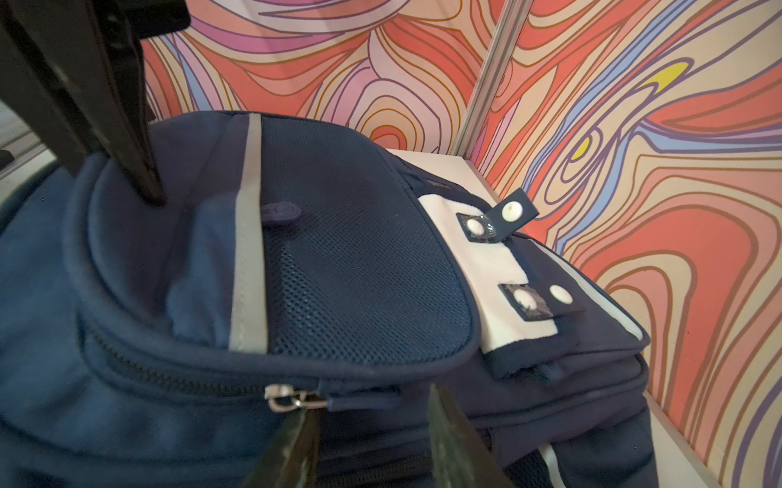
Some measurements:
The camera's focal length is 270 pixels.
What do the fingertips have to move, sideways, up/down and forward/back, to reach the metal slider located at <283, 397>?
left by 1.0 inches, then up by 0.5 inches, then back by 0.3 inches
